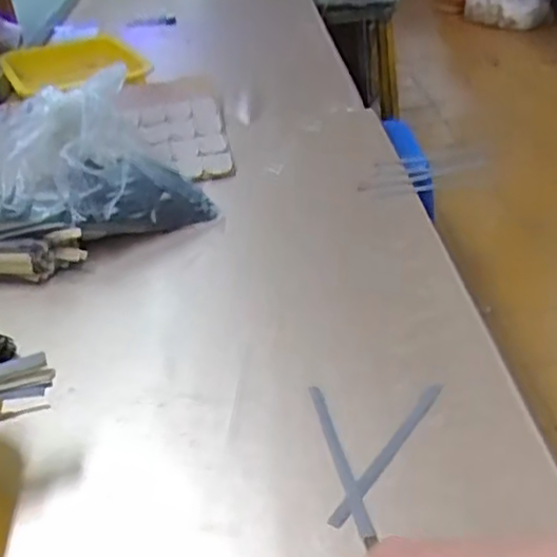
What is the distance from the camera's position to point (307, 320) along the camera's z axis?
583 millimetres

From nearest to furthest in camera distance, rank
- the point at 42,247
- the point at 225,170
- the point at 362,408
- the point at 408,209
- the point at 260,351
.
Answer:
the point at 362,408, the point at 260,351, the point at 42,247, the point at 408,209, the point at 225,170

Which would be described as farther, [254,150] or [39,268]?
[254,150]

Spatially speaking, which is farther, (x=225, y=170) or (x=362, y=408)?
(x=225, y=170)

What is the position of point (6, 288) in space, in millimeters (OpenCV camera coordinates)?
(-246, 9, 660)

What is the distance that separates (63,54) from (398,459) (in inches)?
39.01

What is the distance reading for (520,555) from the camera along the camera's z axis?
269mm

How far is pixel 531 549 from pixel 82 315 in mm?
442

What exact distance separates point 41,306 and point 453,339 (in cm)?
34.8

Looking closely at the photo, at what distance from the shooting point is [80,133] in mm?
724

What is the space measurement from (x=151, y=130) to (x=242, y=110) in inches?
4.95

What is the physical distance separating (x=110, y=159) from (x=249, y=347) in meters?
0.31

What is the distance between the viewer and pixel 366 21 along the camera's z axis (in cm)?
241.9

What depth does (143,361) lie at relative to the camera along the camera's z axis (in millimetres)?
564

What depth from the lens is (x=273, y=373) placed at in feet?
1.76

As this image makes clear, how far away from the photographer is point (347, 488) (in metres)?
0.44

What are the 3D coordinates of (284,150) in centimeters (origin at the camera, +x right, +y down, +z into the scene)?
(0.7, -14.8, 85.0)

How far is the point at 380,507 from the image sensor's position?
0.43 m

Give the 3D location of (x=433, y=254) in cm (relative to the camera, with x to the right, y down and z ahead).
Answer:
(13.3, -2.0, 63.8)

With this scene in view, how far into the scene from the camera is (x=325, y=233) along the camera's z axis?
68.0cm

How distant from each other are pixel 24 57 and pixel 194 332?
2.653ft

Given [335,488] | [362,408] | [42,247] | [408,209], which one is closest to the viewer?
[335,488]

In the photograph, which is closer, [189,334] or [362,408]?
[362,408]
